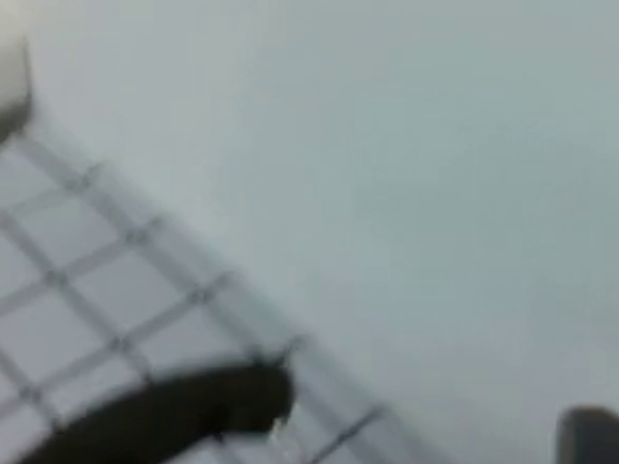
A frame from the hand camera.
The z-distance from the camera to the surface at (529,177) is 393 mm.
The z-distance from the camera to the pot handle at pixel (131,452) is 298 mm.
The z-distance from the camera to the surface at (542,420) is 447 mm.
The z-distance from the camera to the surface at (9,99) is 657 mm.
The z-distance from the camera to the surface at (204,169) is 553 mm.
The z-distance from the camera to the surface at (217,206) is 557 mm.
